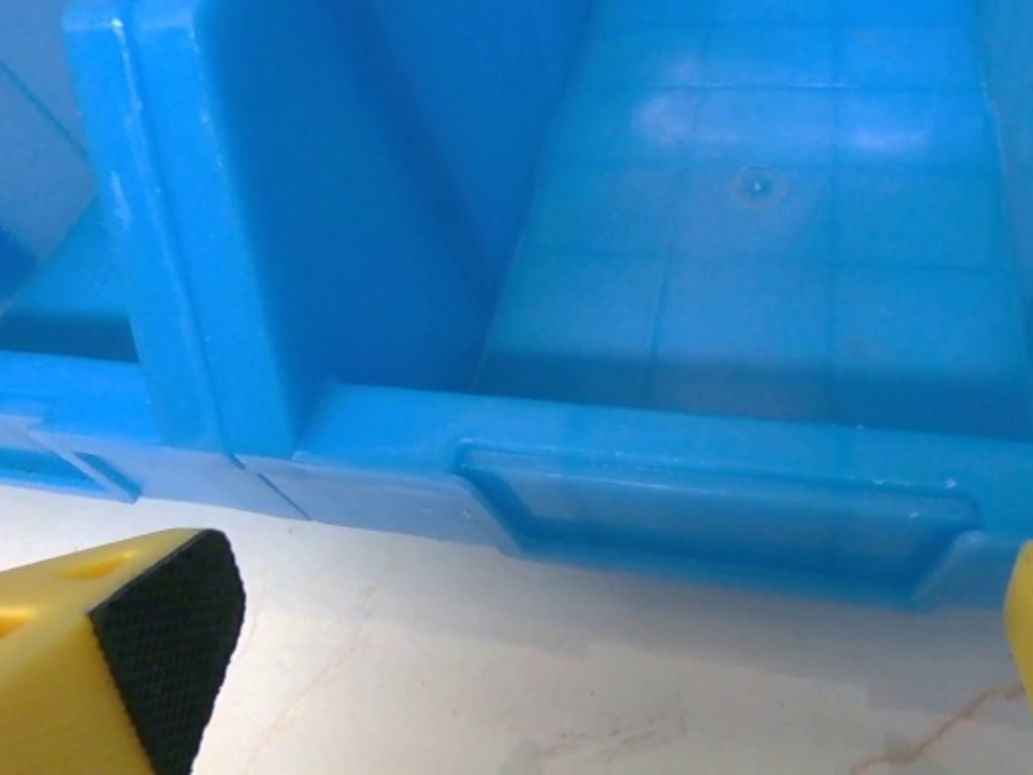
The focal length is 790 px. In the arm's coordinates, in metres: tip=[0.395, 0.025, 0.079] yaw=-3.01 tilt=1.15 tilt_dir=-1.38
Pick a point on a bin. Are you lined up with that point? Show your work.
Bin: pixel (211, 215)
Spot straight below the gripper: (664, 696)
Gap right in the picture: about -0.055 m
Gap up in the picture: about 0.046 m
Picture right, in the arm's axes = (cos(yaw), sin(yaw)) = (cos(-3.01), sin(-3.01)) = (-0.991, -0.131)
Picture up, in the arm's axes = (-sin(yaw), cos(yaw)) = (0.131, -0.991)
Move = gap right * picture right + gap up * picture up = -0.055 * (-0.991, -0.131) + 0.046 * (0.131, -0.991) = (0.061, -0.038) m
New position = tip + move = (0.395, 0.025) + (0.061, -0.038) = (0.456, -0.013) m
Distance to move = sqrt(0.061^2 + (-0.038)^2) = 0.072 m
Lined up (within 0.02 m)? 0.072 >= 0.02, so no
